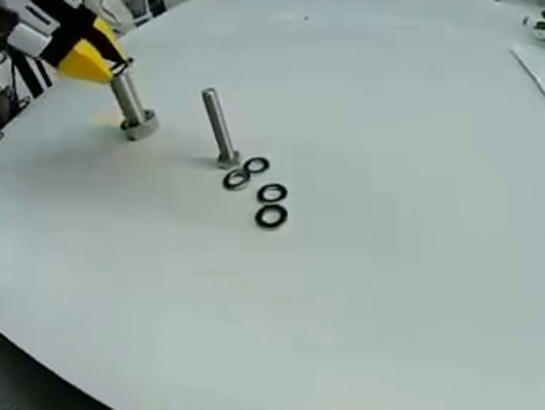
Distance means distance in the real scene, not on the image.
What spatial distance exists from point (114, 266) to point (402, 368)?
176 mm

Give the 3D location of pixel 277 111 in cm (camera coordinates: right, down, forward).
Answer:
(0.6, -8.4, 30.0)

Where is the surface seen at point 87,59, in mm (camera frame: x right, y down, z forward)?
(-139, -122, 225)

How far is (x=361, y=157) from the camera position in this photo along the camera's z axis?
0.784 ft

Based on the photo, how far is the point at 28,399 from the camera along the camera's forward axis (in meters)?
0.14

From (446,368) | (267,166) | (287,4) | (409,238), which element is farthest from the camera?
(287,4)

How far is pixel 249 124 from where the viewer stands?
0.29m

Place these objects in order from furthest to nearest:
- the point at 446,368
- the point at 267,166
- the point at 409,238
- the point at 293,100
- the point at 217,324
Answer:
1. the point at 293,100
2. the point at 267,166
3. the point at 409,238
4. the point at 217,324
5. the point at 446,368

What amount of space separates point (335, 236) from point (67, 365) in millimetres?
169

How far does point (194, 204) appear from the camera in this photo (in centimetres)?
22.7

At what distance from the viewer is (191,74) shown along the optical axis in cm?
41.1

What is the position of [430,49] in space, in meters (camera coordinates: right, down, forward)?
(0.214, -0.217, 0.396)

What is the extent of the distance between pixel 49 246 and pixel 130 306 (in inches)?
4.25

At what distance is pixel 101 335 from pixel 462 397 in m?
0.19

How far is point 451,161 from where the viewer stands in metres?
0.23

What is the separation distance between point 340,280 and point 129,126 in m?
0.25

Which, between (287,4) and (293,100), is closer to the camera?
(293,100)

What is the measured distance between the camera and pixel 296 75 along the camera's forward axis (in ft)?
1.16

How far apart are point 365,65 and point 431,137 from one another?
0.15 metres

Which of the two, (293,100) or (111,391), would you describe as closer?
(111,391)

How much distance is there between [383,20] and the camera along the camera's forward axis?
50.9cm

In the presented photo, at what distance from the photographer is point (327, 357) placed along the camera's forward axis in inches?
5.56

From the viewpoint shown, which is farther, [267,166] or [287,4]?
[287,4]
